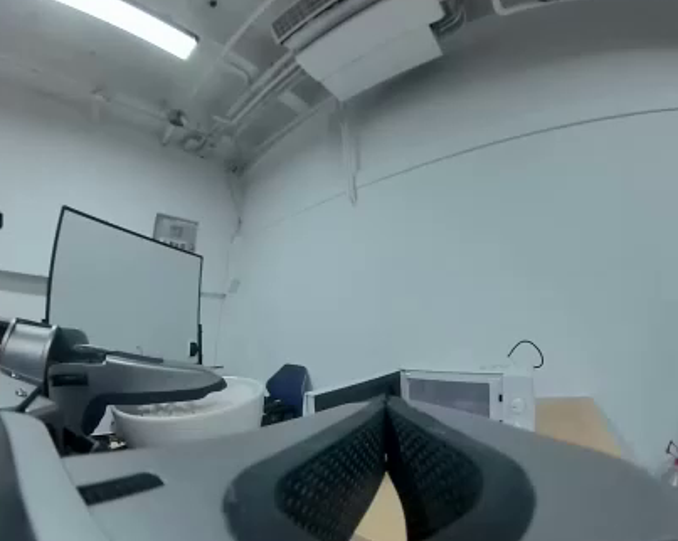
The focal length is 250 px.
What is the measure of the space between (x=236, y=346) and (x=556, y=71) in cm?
340.3

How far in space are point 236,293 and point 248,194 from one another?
110.2 cm

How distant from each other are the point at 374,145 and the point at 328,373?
163.5 cm

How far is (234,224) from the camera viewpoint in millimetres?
2859

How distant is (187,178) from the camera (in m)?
2.488

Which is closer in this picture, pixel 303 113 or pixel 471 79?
pixel 471 79

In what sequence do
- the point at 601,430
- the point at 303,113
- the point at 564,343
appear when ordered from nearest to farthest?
the point at 601,430, the point at 564,343, the point at 303,113

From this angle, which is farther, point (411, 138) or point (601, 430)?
point (411, 138)

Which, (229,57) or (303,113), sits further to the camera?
(303,113)

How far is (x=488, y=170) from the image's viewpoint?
3.744ft

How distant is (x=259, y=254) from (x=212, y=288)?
685mm

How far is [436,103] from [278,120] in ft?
5.396

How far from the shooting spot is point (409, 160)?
148.2cm

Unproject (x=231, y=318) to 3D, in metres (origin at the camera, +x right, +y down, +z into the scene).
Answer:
(-1.151, 0.500, 2.666)

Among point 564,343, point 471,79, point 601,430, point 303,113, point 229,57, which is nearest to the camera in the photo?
point 601,430

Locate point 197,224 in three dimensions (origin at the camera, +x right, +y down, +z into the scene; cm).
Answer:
(-147.6, -47.1, 255.3)

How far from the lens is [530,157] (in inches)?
39.10

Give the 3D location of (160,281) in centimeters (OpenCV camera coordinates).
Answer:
(-124.3, 7.2, 165.5)

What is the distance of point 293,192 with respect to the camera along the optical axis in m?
2.232

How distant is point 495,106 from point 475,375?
146.3 cm

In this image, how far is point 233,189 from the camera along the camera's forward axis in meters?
2.847

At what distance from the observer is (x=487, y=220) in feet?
3.678

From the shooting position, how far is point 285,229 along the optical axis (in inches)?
87.51
